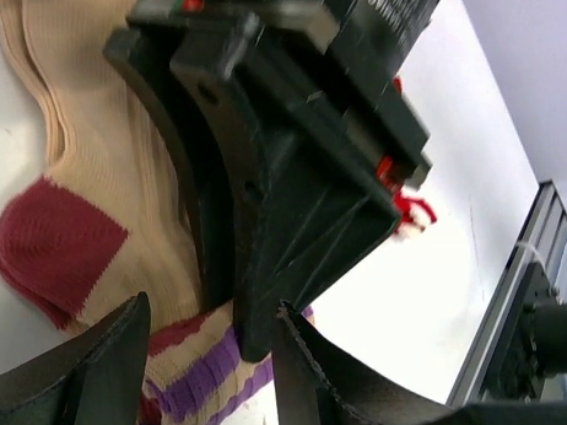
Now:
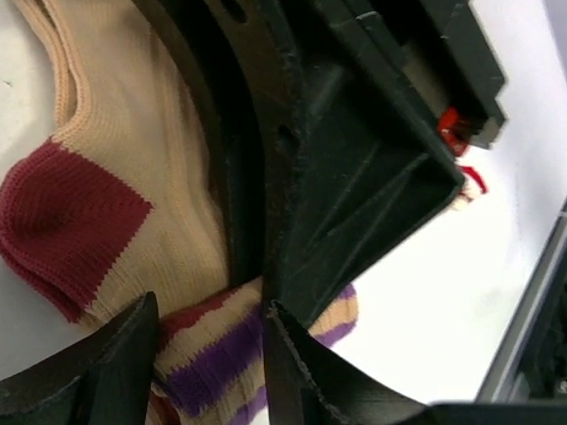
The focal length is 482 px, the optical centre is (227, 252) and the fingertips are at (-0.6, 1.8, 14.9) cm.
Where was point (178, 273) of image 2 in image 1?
[154, 290]
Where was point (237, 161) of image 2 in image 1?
[207, 202]
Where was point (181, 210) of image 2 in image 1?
[153, 236]
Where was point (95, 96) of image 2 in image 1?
[79, 141]
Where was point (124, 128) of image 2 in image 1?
[104, 167]
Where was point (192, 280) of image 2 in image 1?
[166, 297]
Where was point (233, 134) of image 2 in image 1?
[205, 181]
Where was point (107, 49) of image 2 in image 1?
[90, 104]
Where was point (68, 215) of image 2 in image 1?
[57, 239]
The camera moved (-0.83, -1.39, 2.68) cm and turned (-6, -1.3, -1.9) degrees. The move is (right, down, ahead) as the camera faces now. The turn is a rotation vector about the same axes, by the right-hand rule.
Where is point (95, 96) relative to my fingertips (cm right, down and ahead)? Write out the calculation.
Same point in image 1: (79, 141)
Lens distortion: small
With the camera's turn undone = (79, 141) rotated by (6, 1.3, 1.9) degrees = (91, 82)
Disparity in y = 82 - 96 = -14 px
Pixels from centre = 82 - 252 = -170 px
Depth = (focal length * move down - pixels from centre * move ahead) / disparity = (482 * (-1.39) - (-170) * 2.68) / (-14) = (-669.98 - (-455.6)) / (-14) = -214.38 / (-14) = 15.3 cm
Right of the camera = (x - centre x) * depth / focal length = (95 - 227) * 15.3 / 482 = -4.2 cm
Down from the camera = (y - centre y) * depth / focal length = (96 - 252) * 15.3 / 482 = -5.0 cm
Offset = (right, down, depth) - fingertips = (-4.2, -5.0, 15.3) - (-0.6, 1.8, 14.9) = (-3.6, -6.8, 0.4) cm
Would the fingertips close on that exact spot? no
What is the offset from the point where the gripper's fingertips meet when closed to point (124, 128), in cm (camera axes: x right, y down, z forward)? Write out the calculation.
Same point in image 1: (104, 167)
Lens distortion: small
With the camera's turn undone = (104, 167) rotated by (6, 1.3, 1.9) degrees = (116, 110)
Disparity in y = 110 - 128 = -18 px
Pixels from centre = 110 - 252 = -142 px
Depth = (focal length * move down - pixels from centre * move ahead) / disparity = (482 * (-1.39) - (-142) * 2.68) / (-18) = (-669.98 - (-380.56)) / (-18) = -289.42 / (-18) = 16.1 cm
Right of the camera = (x - centre x) * depth / focal length = (124 - 227) * 16.1 / 482 = -3.4 cm
Down from the camera = (y - centre y) * depth / focal length = (128 - 252) * 16.1 / 482 = -4.1 cm
Offset = (right, down, depth) - fingertips = (-3.4, -4.1, 16.1) - (-0.6, 1.8, 14.9) = (-2.8, -5.9, 1.2) cm
Would the fingertips close on that exact spot? no
